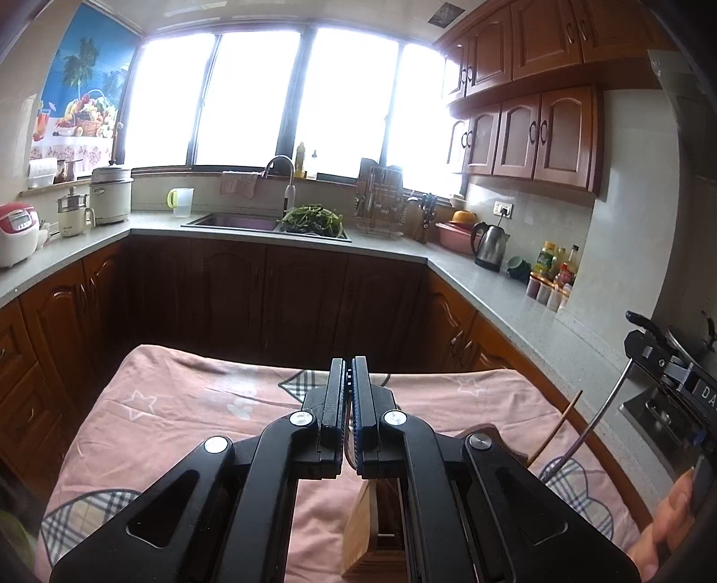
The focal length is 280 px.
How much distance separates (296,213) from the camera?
137.4 cm

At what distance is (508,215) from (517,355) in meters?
1.112

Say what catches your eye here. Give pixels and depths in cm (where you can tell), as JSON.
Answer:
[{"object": "kettle", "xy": [491, 245], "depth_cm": 125.1}, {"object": "metal shaft", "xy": [613, 393]}, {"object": "wooden chopstick", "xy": [555, 430]}, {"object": "wooden utensil holder", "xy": [363, 534]}, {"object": "sink", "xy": [233, 222]}, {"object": "pink cloth", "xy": [188, 413], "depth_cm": 31.6}]

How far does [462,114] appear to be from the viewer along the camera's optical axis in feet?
4.366

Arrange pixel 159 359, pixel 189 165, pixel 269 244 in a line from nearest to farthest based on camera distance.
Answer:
pixel 159 359
pixel 269 244
pixel 189 165

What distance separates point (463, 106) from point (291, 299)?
1.450m

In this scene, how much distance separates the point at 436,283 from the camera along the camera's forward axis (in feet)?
3.642

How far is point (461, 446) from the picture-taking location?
0.067 metres

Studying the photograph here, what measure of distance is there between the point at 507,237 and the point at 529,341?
2.777 ft

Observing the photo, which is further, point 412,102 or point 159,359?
point 412,102

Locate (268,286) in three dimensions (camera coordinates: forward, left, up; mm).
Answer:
(1204, 341, 33)

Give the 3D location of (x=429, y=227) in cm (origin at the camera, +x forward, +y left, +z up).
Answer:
(163.4, -52.2, 41.7)

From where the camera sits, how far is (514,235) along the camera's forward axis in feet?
4.285

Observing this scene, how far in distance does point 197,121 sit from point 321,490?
2.100m

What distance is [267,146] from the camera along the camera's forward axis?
1617 millimetres

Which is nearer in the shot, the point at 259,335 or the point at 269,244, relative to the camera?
the point at 269,244

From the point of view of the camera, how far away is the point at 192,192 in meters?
1.316

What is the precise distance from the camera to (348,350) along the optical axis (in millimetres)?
1384
